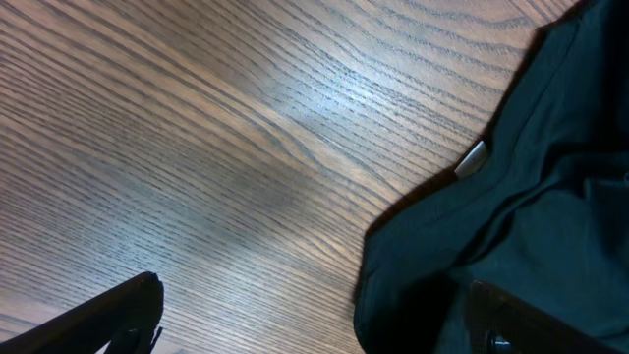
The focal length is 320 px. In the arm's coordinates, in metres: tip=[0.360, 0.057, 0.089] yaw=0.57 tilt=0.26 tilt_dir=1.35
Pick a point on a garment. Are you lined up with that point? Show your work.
Garment: pixel (523, 227)
Spot straight below the gripper: (283, 191)
Error right in the image ≈ 0.166 m
Error up in the image ≈ -0.034 m
Image right, in the arm's axes = (cos(yaw), sin(yaw)) = (cos(0.57), sin(0.57)) = (0.842, 0.540)
Image up, in the arm's axes = (-sin(yaw), cos(yaw)) = (-0.540, 0.842)
Move = error right * image right + error up * image up = 0.166 * (0.842, 0.540) + (-0.034) * (-0.540, 0.842) = (0.158, 0.061) m
Goal = tip + move = (0.360, 0.057) + (0.158, 0.061) = (0.518, 0.118) m
Distance to move = sqrt(0.158^2 + 0.061^2) = 0.169 m
Lined up (within 0.02 m)? 0.169 >= 0.02, so no
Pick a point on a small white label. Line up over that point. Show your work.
Small white label: pixel (477, 156)
Spot straight below the gripper: (283, 191)
Error right in the image ≈ 0.124 m
Error up in the image ≈ 0.017 m
Image right, in the arm's axes = (cos(yaw), sin(yaw)) = (cos(0.57), sin(0.57)) = (0.842, 0.540)
Image up, in the arm's axes = (-sin(yaw), cos(yaw)) = (-0.540, 0.842)
Move = error right * image right + error up * image up = 0.124 * (0.842, 0.540) + 0.017 * (-0.540, 0.842) = (0.095, 0.081) m
Goal = tip + move = (0.360, 0.057) + (0.095, 0.081) = (0.455, 0.138) m
Distance to move = sqrt(0.095^2 + 0.081^2) = 0.125 m
Lined up to begin with (within 0.02 m)? 0.125 >= 0.02, so no
